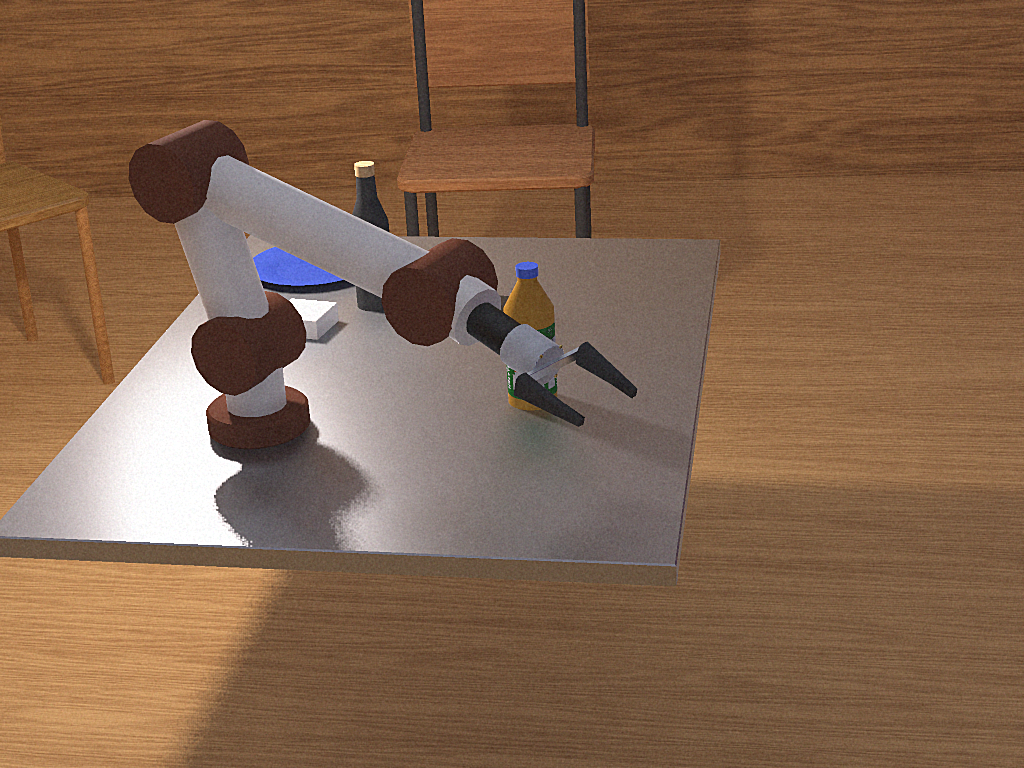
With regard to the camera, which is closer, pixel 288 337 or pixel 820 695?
pixel 288 337

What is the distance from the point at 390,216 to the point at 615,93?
766 mm

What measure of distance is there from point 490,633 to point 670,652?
31.2cm

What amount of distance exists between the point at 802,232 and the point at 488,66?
44.02 inches

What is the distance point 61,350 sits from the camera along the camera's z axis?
13.424 feet

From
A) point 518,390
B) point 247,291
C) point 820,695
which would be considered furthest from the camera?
point 820,695

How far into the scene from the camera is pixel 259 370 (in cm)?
214.6

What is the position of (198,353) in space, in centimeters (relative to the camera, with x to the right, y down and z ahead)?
(-40.9, -4.0, 217.3)

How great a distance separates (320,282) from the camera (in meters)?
2.701

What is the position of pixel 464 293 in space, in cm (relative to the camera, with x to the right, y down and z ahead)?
(-5.8, -11.1, 204.9)

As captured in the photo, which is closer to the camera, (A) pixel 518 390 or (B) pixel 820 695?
(A) pixel 518 390

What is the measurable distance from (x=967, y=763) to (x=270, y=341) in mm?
1215

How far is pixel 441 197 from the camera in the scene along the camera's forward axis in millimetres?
5034

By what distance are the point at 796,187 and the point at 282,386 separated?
303.3 centimetres

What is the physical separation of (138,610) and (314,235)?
3.801 ft

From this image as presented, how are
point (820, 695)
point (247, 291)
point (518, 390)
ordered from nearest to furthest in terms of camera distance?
1. point (518, 390)
2. point (247, 291)
3. point (820, 695)

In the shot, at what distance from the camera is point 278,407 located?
7.265 feet

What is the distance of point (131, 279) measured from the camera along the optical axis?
4.519 m

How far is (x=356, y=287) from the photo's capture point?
261.5 centimetres

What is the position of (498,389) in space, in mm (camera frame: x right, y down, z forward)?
(-19, 8, 2327)

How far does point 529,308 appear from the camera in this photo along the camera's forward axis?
7.231 ft

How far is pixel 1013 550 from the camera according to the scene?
3029mm

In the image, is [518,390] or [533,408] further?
[533,408]
